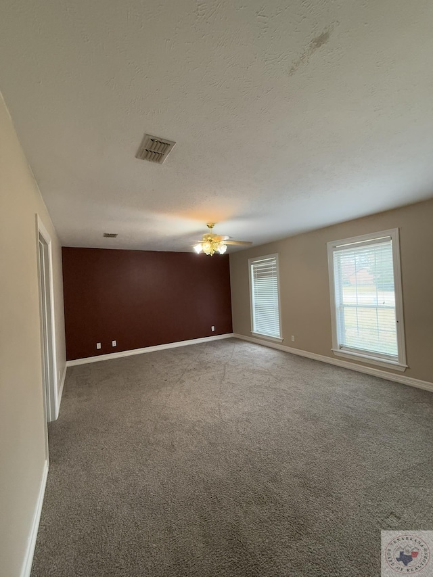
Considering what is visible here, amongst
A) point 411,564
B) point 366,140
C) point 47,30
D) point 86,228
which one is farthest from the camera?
point 86,228

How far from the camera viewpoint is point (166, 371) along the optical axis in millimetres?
4340

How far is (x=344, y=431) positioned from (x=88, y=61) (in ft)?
10.6

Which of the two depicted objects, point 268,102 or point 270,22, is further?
point 268,102

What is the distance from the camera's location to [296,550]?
1301 mm

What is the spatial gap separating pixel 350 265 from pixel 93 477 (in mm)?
4297

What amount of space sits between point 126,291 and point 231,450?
4.32 metres

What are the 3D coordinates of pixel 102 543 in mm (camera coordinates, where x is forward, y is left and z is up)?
(1374, 648, -1450)

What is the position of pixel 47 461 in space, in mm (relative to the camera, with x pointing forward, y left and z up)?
(2029, 1417, -1454)

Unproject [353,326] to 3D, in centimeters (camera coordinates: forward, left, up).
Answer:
(407, -231, -64)

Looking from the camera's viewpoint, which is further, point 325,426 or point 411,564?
point 325,426

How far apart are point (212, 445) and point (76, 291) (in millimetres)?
4269

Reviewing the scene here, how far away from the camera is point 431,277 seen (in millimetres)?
3100

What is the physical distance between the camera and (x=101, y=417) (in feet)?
9.25

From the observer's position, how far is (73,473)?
1.95 metres

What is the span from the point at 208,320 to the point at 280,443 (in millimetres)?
4537

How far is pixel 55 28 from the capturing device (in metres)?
0.89

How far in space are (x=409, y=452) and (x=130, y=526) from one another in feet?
7.27

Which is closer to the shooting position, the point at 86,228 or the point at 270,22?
the point at 270,22

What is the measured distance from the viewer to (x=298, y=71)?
3.70 feet

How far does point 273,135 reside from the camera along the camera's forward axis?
1.61 metres

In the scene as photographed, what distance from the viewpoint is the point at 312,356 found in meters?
4.70

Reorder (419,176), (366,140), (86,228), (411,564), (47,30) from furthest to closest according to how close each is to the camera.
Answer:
(86,228)
(419,176)
(366,140)
(411,564)
(47,30)
